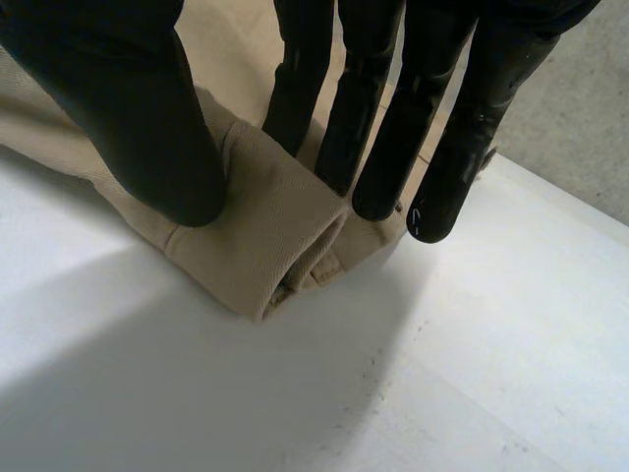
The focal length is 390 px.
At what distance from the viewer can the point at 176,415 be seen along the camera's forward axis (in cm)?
8.9

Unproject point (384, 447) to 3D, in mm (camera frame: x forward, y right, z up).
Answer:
(103, 20, -58)

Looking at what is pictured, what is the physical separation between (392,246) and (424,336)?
5.7cm

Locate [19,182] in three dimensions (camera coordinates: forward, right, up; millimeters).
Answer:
(126, -96, 17)

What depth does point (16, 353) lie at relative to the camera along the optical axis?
0.085m

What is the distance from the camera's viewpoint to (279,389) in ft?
0.344

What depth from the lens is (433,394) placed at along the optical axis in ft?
0.411

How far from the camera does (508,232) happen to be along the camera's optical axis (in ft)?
0.932

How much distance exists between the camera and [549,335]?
18.6 centimetres

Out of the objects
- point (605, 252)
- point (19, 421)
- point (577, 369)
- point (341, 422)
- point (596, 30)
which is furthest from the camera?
point (596, 30)

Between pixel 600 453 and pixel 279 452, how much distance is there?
11.9 cm

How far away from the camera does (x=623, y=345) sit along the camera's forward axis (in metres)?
0.212

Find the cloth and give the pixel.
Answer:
(266, 247)

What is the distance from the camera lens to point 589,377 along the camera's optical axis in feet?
0.561

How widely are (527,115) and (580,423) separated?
52.9cm

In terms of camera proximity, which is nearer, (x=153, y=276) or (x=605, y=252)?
(x=153, y=276)

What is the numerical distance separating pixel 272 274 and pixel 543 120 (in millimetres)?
586

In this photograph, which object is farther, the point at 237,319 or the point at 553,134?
the point at 553,134
